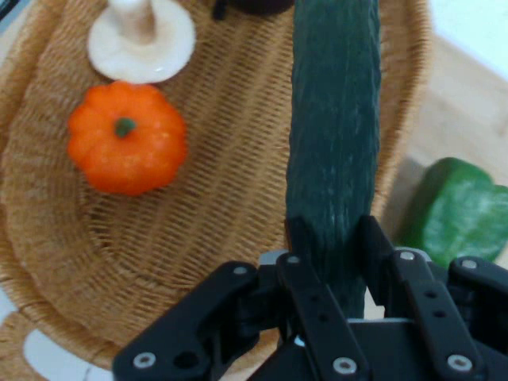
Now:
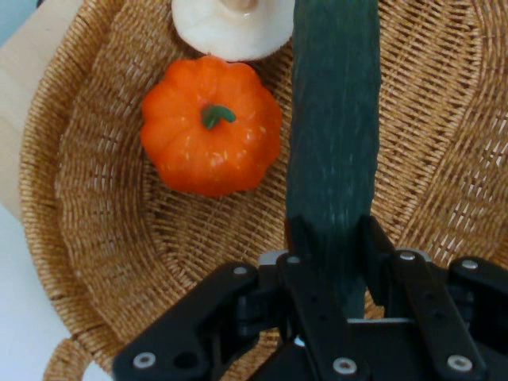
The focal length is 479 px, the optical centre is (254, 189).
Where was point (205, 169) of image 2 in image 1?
[120, 171]
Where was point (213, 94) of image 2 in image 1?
[122, 109]
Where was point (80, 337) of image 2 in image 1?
[24, 309]
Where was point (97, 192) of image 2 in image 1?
[38, 200]
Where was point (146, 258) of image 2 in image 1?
[85, 253]
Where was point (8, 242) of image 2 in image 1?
out of view
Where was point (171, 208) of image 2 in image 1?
[104, 209]
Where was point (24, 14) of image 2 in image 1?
out of view
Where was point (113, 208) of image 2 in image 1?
[54, 213]
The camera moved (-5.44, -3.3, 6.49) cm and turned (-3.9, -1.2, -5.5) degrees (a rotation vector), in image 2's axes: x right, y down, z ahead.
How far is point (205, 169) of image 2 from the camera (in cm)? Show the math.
Same point in image 1: (120, 171)
Lens distortion: small
With the camera's turn undone = (120, 171) rotated by (3.9, 1.2, 5.5) degrees = (134, 126)
Parallax in x = 134 - 205 = -71 px
Pixels from centre = 134 - 254 = -120 px
Depth = (focal length * move right - pixels from centre * move ahead) / parallax = (479 * (-5.44) - (-120) * 6.49) / (-71) = (-2605.76 - (-778.8)) / (-71) = -1826.96 / (-71) = 25.7 cm
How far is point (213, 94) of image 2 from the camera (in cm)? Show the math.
Same point in image 1: (122, 109)
Lens distortion: small
With the camera's turn undone = (122, 109) rotated by (3.9, 1.2, 5.5) degrees = (141, 64)
Parallax in x = 141 - 213 = -72 px
Pixels from centre = 141 - 254 = -113 px
Depth = (focal length * move right - pixels from centre * move ahead) / parallax = (479 * (-5.44) - (-113) * 6.49) / (-72) = (-2605.76 - (-733.37)) / (-72) = -1872.39 / (-72) = 26.0 cm
